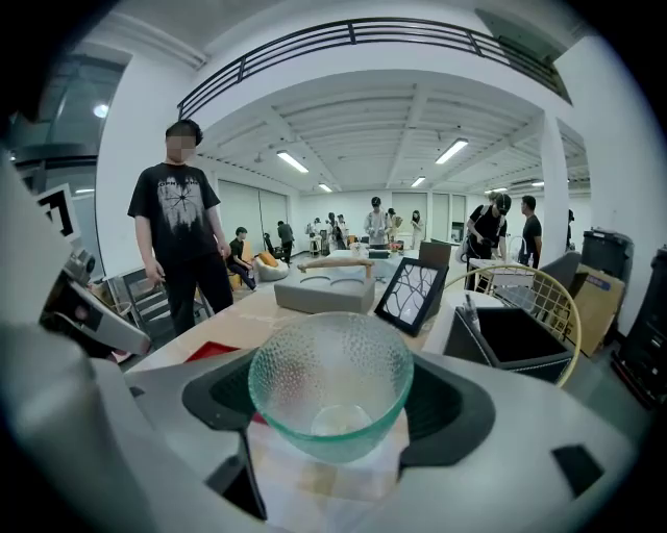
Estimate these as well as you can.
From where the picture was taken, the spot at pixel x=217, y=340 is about twenty-seven centimetres away.
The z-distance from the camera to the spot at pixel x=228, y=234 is three hundred eleven centimetres.
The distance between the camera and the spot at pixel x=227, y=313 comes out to thirty-seven centimetres.
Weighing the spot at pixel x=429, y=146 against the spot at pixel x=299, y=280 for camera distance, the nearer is the spot at pixel x=299, y=280.
